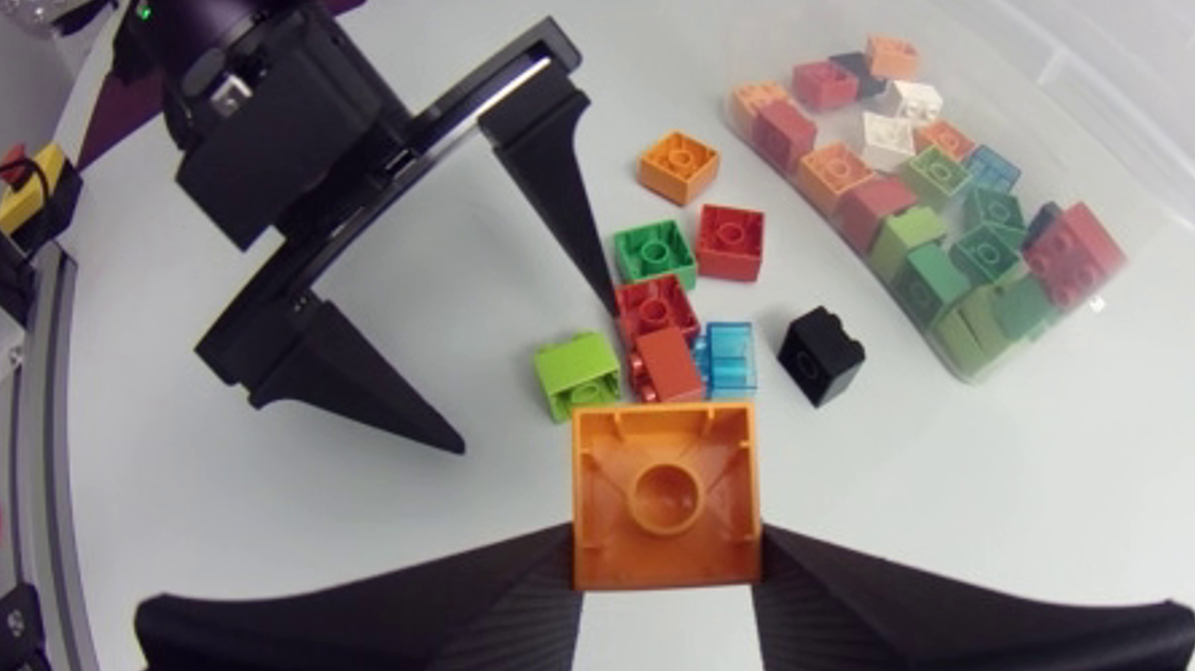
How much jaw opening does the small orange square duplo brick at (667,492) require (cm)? 3.0 cm
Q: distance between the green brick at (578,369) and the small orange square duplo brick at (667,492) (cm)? 15.0 cm
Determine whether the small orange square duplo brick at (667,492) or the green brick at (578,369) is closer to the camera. the small orange square duplo brick
